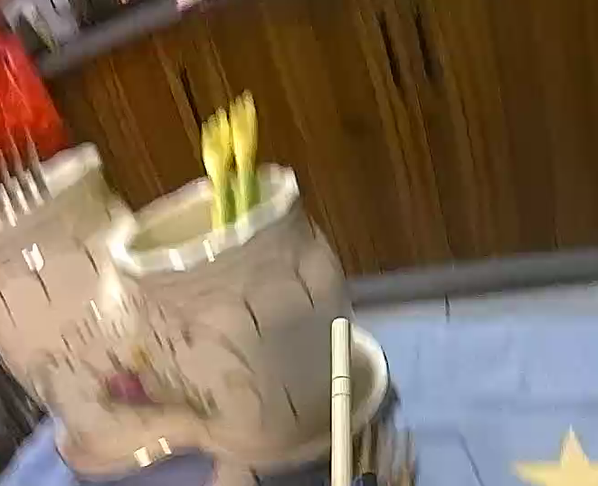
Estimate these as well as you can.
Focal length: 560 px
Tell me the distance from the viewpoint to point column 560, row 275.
112 cm
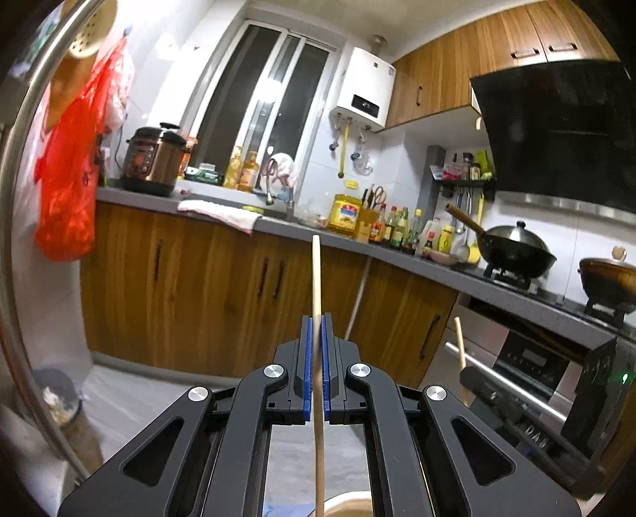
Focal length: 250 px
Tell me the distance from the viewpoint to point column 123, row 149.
72 cm
